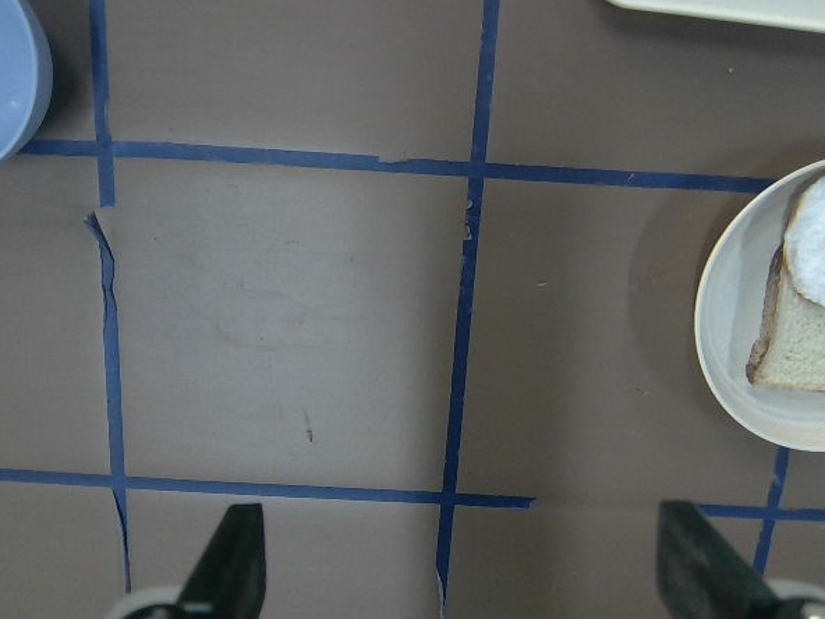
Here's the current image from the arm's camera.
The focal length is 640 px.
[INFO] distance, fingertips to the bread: 37 centimeters
